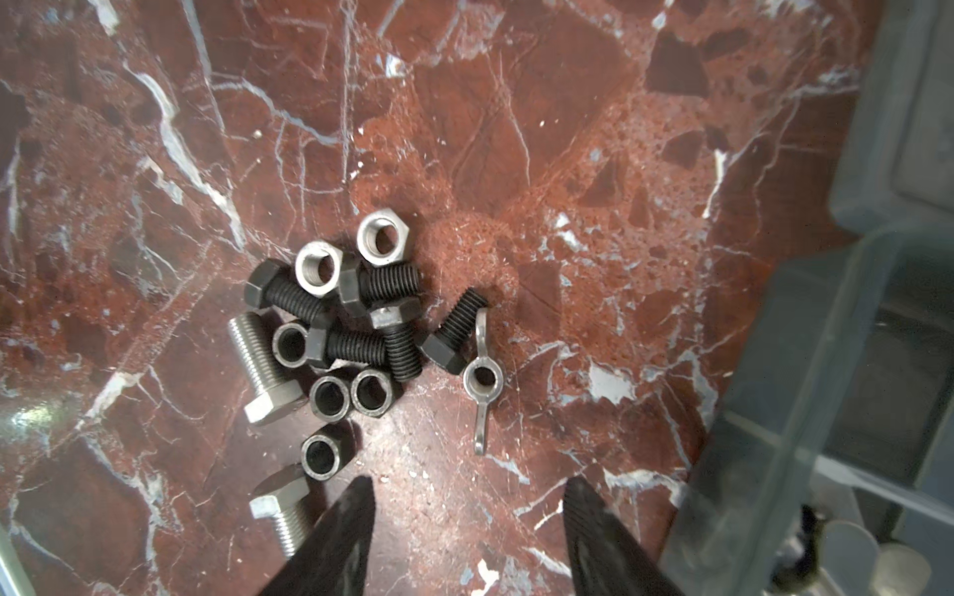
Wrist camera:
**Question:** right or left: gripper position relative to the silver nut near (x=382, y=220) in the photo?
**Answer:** right

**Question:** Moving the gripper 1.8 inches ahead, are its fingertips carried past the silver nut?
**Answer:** no

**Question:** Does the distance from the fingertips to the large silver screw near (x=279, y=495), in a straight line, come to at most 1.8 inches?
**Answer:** no

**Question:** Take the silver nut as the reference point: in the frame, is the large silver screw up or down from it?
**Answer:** down

